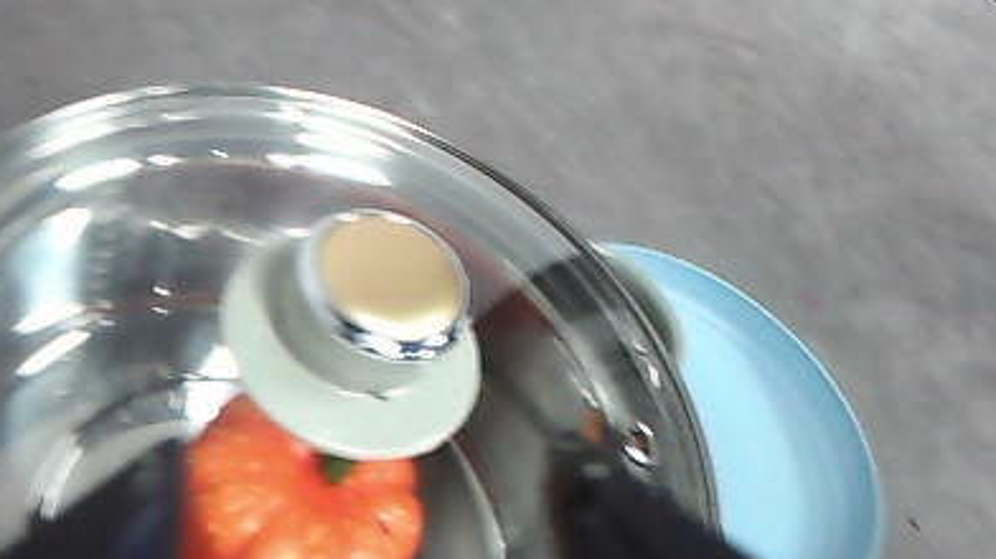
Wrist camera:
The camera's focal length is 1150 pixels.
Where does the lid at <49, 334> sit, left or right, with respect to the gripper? I'm going with left.
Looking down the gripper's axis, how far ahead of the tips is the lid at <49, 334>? 21.1 centimetres more.
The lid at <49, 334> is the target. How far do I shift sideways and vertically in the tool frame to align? You'd move 9.9 centimetres to the left and 8.1 centimetres down.
